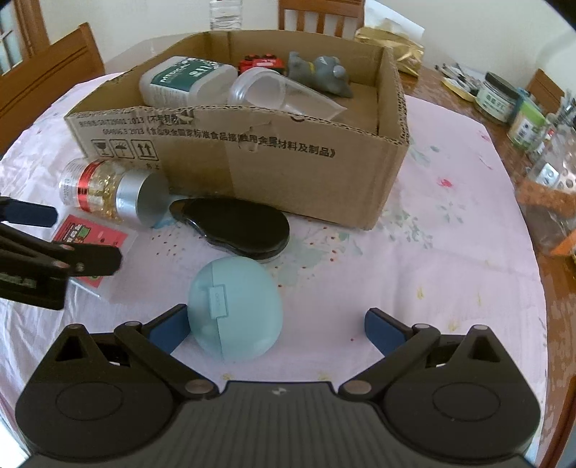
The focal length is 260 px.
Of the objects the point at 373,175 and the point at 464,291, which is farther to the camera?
the point at 464,291

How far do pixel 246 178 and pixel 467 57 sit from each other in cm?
138.3

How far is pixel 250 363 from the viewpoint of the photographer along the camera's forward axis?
0.444 ft

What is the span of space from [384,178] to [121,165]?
0.562 ft

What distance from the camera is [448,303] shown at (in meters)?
0.15

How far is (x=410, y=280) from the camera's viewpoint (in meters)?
0.16

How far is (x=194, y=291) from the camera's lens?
0.449 feet

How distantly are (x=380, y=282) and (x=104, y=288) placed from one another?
18.3 cm

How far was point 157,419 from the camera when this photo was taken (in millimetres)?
40

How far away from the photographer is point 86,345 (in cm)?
6.1

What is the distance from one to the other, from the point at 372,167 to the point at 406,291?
0.273 ft

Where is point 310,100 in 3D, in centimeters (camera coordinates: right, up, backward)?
(2.2, 10.0, -16.3)

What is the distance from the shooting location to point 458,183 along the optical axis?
215mm

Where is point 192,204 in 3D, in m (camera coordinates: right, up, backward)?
(-0.059, 0.029, -0.176)

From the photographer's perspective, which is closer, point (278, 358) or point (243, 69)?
point (278, 358)

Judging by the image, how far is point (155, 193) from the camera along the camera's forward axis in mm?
165
